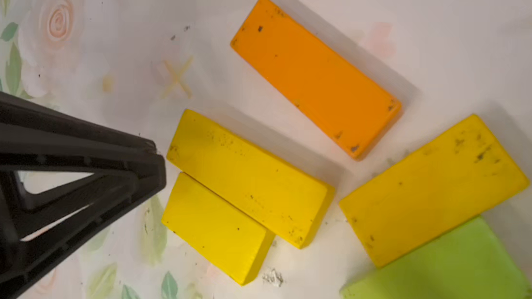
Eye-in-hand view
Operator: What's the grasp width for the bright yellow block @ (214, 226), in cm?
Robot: 3.0
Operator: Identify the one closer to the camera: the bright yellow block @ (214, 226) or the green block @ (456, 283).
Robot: green block
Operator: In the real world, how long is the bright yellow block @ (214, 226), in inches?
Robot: 2.4
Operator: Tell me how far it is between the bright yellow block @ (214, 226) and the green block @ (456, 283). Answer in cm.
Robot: 10.7
